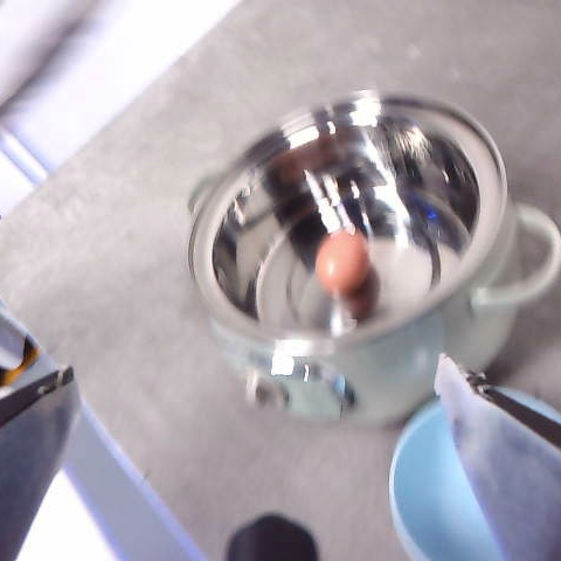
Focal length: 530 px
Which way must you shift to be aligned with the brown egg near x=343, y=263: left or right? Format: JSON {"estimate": "right"}
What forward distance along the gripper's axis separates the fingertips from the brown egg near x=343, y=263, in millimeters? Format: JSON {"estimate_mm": 269}
